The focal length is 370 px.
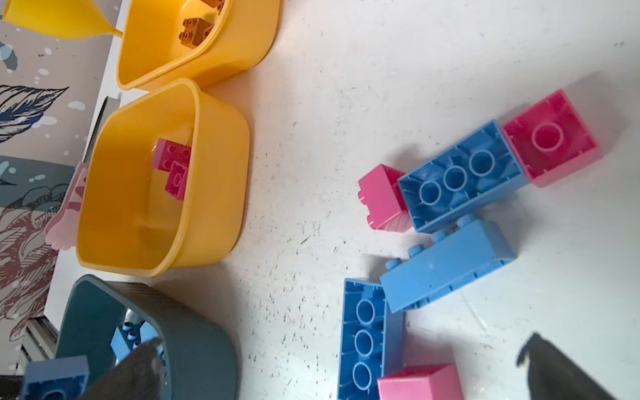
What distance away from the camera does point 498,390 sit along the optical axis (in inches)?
7.52

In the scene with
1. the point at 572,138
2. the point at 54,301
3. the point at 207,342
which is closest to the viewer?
the point at 572,138

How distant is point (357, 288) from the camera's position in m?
0.23

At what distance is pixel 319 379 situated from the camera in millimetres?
269

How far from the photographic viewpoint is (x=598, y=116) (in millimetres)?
169

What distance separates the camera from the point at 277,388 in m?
0.29

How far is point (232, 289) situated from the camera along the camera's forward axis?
0.35 meters

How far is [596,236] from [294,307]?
0.669 feet

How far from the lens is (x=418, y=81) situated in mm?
240

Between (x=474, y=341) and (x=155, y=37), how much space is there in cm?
49.9

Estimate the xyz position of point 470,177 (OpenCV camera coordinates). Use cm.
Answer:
(8.1, -1.2, 19.1)

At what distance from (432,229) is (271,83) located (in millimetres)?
219

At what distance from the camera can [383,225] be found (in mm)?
214

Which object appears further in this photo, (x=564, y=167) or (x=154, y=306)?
(x=154, y=306)

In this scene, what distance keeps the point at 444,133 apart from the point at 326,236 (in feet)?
0.37

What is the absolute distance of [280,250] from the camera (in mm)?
311

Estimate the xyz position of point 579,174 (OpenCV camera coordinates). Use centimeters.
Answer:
(12.9, -1.2, 17.3)

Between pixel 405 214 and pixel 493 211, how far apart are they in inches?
1.90

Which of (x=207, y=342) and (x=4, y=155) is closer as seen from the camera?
(x=207, y=342)

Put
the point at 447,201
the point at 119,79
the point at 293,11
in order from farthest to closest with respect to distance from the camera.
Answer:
the point at 119,79 → the point at 293,11 → the point at 447,201

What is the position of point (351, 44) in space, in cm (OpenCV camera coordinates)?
(2.7, -11.9, 28.5)

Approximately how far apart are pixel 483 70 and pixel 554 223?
3.61 inches
